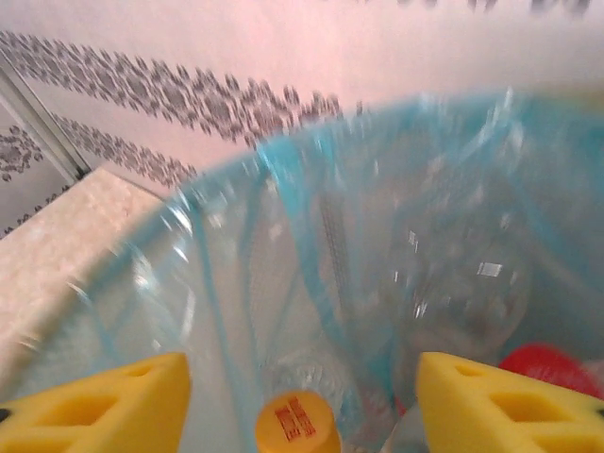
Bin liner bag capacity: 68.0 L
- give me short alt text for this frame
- Gripper over a bag-lined bin of plastic bottles
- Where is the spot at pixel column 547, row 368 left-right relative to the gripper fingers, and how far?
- Just about 8.1cm to the right.
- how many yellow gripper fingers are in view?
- There are two yellow gripper fingers.
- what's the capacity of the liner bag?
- 68.0 L
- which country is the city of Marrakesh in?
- Morocco
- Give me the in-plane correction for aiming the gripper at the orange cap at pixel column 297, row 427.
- That's 0.2cm to the left and 5.0cm down.
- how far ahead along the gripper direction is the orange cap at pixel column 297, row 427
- Approximately 2.0cm.
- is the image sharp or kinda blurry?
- Fairly blurry and soft
